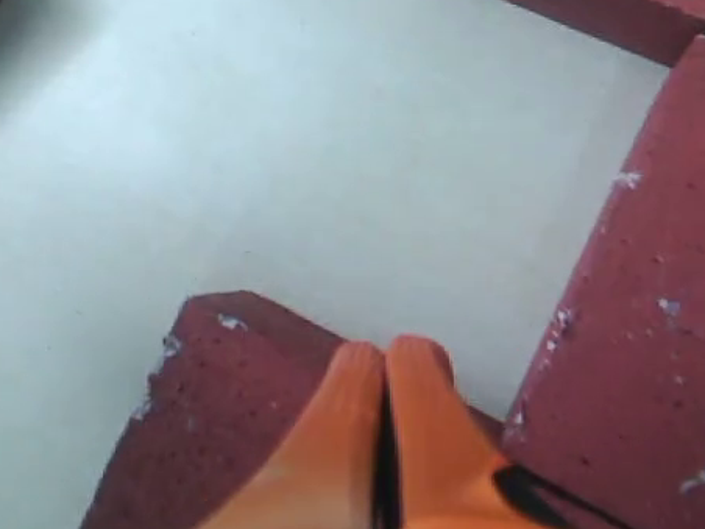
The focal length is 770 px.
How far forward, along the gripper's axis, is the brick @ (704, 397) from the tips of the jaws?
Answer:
Around 56 millimetres forward.
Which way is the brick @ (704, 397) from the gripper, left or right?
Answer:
Right, judging by the image.
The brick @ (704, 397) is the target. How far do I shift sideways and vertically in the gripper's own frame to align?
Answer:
It's 76 millimetres right and 40 millimetres down.
